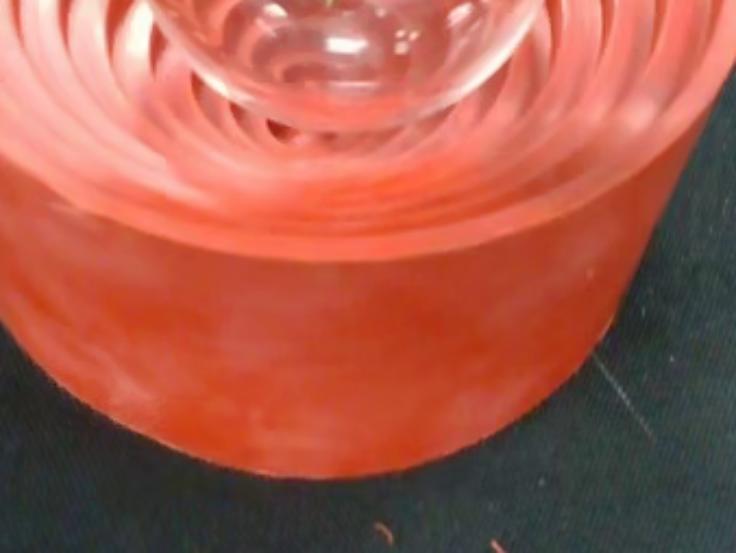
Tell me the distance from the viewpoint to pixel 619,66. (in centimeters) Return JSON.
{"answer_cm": 14.6}
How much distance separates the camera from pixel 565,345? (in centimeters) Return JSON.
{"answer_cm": 15.7}
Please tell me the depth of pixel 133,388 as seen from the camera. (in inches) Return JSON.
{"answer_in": 5.9}
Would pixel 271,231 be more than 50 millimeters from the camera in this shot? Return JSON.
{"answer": true}
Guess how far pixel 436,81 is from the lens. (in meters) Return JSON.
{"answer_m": 0.141}
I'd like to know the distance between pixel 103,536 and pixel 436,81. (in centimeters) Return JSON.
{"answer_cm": 6.5}
